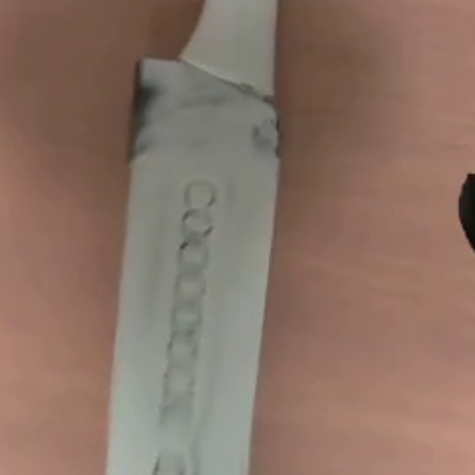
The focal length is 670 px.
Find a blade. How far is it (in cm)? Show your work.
Position in the image: (205, 146)
Endpoints: (129, 194), (273, 206)
Apparent size = sqrt((273 - 129)^2 + (206 - 194)^2) = 144 px
Physical size: about 4.7 cm
Depth = focal length * physical size / apparent size = 670 * 4.7 / 144 = 21.9 cm
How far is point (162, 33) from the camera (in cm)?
23.8
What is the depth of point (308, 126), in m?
0.235
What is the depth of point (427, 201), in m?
0.233
